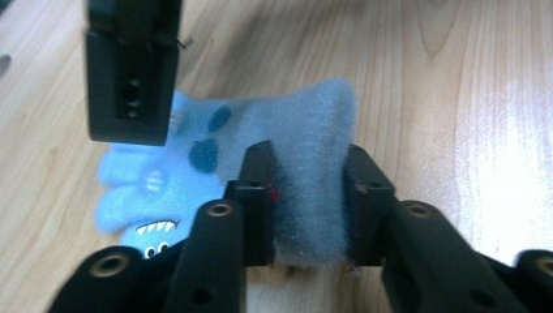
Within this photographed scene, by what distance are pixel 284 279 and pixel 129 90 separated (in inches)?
3.33

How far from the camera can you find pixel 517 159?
10.0 centimetres

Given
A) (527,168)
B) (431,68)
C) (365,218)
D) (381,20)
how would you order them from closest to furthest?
1. (365,218)
2. (527,168)
3. (431,68)
4. (381,20)

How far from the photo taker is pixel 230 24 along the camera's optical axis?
0.19 meters

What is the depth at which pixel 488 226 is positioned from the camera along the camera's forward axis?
0.309 feet

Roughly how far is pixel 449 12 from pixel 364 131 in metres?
0.07

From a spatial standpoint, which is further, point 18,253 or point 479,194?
point 18,253

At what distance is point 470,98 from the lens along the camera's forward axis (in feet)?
0.38

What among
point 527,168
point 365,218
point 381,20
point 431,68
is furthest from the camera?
point 381,20

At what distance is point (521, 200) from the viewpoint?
3.72 inches

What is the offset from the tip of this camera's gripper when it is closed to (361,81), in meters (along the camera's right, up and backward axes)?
(0.031, 0.043, -0.021)

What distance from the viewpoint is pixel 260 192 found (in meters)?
0.07

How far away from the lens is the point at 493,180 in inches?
3.91

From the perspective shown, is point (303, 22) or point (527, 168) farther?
point (303, 22)

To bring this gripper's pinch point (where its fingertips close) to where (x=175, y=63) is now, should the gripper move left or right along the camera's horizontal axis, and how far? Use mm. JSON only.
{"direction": "left", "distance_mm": 36}

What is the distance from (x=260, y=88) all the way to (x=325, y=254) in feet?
0.34

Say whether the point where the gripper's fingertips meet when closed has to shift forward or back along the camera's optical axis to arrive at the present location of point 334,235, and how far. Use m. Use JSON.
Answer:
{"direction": "back", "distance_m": 0.036}

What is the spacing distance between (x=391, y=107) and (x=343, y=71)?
3.2 centimetres

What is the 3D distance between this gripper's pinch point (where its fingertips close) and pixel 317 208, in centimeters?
3.6

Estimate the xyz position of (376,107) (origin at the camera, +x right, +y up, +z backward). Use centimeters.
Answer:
(4.5, 2.2, -12.6)

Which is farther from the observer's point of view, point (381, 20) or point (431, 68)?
point (381, 20)

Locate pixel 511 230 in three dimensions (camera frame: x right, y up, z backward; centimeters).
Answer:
(7.7, -2.4, -9.2)

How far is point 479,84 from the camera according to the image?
0.12 metres

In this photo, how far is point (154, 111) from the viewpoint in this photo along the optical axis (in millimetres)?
90

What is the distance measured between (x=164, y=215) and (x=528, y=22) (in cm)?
16.9

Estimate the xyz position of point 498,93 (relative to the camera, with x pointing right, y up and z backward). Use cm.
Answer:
(8.8, 2.5, -11.2)
